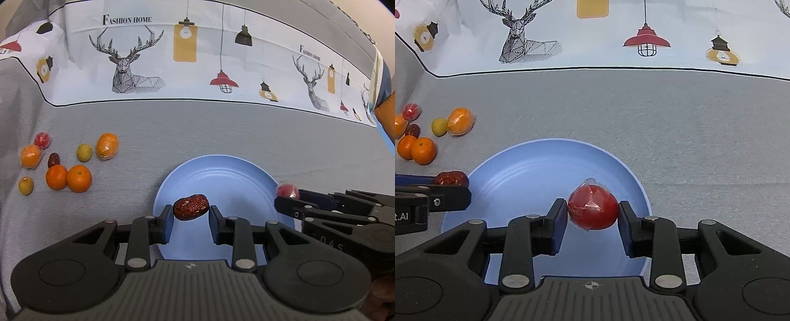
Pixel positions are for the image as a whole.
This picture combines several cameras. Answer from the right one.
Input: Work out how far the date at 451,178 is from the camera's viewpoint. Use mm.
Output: ~184 mm
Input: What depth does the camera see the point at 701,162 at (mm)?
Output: ~272 mm
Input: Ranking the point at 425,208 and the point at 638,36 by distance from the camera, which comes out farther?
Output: the point at 638,36
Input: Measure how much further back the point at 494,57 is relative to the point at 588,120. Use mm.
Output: ~125 mm
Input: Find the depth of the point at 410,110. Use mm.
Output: ~361 mm
